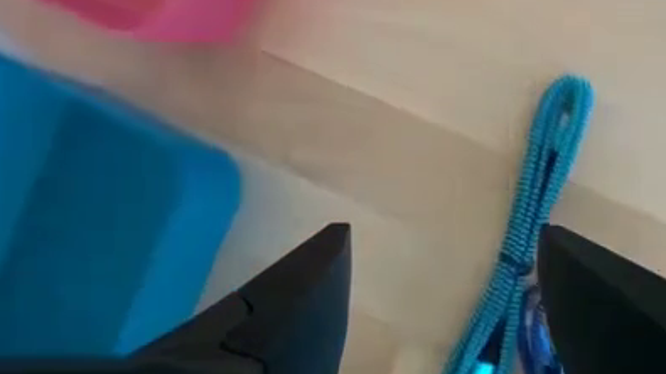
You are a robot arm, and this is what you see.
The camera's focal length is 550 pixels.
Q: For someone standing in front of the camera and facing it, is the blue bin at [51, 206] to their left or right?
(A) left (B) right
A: B
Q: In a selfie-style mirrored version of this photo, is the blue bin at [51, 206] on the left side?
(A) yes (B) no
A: B
